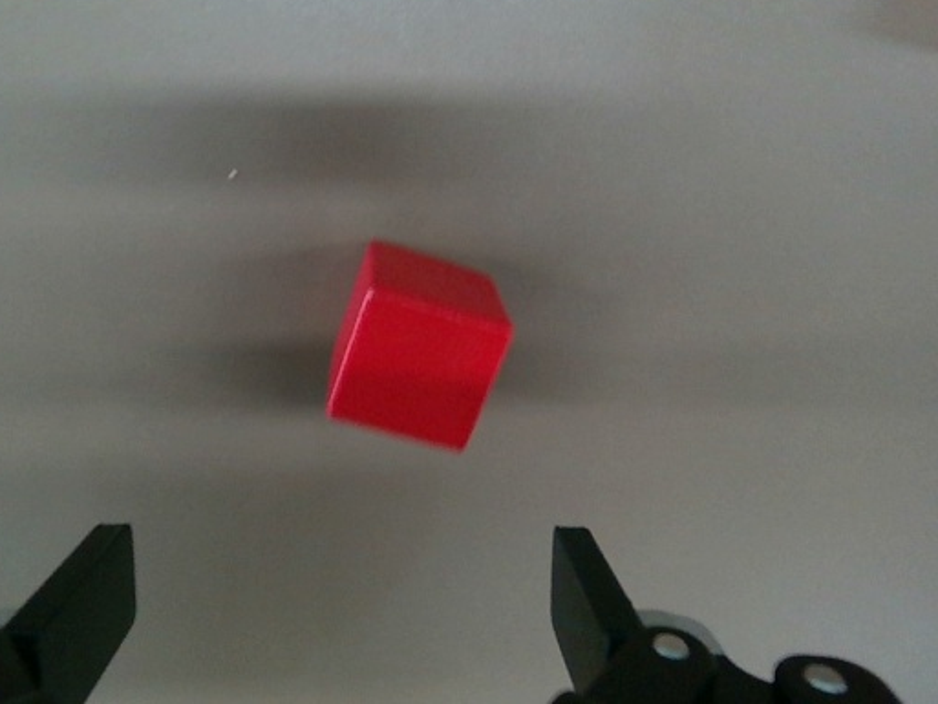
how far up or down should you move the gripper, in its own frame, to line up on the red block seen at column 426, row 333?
Up 37 mm.
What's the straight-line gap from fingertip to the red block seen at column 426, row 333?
79 mm.
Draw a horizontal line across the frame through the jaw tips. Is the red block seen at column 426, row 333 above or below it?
Above.
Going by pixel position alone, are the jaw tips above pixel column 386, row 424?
No.
